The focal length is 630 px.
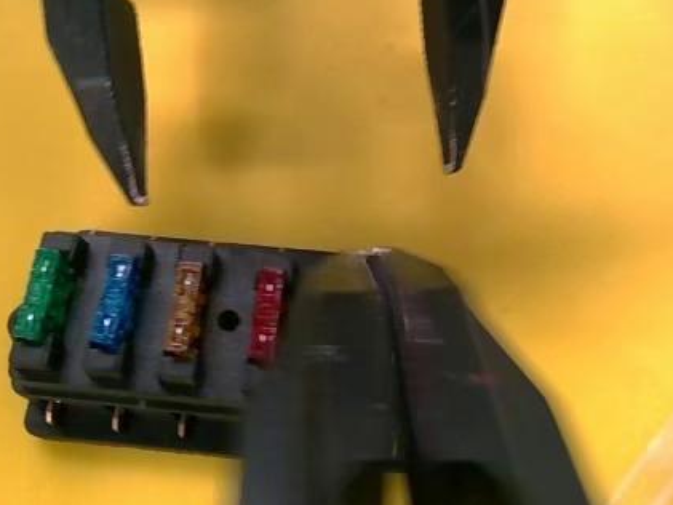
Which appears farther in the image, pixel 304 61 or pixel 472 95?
pixel 304 61

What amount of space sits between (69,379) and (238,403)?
36 millimetres

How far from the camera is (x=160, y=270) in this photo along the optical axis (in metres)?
0.14

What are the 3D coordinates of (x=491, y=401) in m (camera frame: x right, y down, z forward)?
(0.016, 0.015, 0.064)

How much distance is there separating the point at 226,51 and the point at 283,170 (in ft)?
0.15

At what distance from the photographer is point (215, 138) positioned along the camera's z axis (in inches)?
7.13

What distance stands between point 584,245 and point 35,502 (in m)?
0.15

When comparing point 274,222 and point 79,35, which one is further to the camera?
point 274,222

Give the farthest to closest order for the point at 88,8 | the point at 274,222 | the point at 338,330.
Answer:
the point at 274,222 → the point at 88,8 → the point at 338,330

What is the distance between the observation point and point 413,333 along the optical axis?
7.1 centimetres

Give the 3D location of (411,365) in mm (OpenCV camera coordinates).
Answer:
(8, 12, 67)

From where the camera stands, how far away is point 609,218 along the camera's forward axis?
6.97 inches

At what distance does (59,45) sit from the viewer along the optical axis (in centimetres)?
13.0

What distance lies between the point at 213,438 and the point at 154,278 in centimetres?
3.8

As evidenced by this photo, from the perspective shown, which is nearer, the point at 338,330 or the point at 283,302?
the point at 338,330

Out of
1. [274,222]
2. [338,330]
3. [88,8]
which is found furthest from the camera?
[274,222]

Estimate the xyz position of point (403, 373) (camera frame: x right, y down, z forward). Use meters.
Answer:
(0.007, 0.013, 0.066)

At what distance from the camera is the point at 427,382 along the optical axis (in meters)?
0.07

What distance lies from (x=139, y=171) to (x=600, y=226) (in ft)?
0.41

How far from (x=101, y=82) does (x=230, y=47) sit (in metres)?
0.07

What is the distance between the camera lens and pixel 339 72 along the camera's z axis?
0.19 metres

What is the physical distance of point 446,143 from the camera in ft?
0.47

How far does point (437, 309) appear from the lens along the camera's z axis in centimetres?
7.5
